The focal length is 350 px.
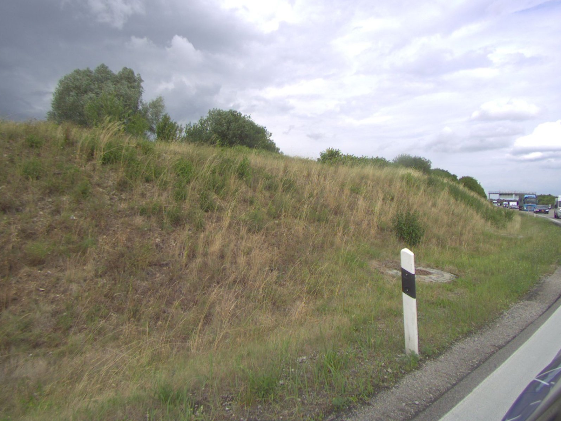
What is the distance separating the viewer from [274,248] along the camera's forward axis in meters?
7.39

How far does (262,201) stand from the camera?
9394mm

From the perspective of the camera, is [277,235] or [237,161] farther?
[237,161]

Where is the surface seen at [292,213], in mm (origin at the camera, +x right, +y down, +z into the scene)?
(325, 71, 9480)

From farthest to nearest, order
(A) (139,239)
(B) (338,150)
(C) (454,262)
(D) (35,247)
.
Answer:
(B) (338,150) → (C) (454,262) → (A) (139,239) → (D) (35,247)

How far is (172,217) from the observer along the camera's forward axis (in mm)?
6892

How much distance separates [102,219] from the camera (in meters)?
6.05

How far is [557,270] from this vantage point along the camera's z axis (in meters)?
8.83

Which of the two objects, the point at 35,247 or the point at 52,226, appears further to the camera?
the point at 52,226

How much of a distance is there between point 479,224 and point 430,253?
501 inches

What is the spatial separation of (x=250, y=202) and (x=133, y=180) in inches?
118

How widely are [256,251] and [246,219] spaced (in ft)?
3.44

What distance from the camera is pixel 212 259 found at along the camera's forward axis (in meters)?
6.34

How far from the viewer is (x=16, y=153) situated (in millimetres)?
6476

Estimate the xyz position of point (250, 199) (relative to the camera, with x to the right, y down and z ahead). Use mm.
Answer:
(-794, -275, 9177)

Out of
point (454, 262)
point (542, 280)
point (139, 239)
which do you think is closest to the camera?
point (139, 239)

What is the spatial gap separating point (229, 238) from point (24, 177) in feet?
12.8

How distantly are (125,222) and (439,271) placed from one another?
716 centimetres

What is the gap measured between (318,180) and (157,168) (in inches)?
258

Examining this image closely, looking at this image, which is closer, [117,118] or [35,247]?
[35,247]

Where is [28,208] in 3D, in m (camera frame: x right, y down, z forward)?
(-4.21, -0.04, 5.65)

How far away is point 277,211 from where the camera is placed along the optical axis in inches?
360

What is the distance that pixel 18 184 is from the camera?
5.87 metres
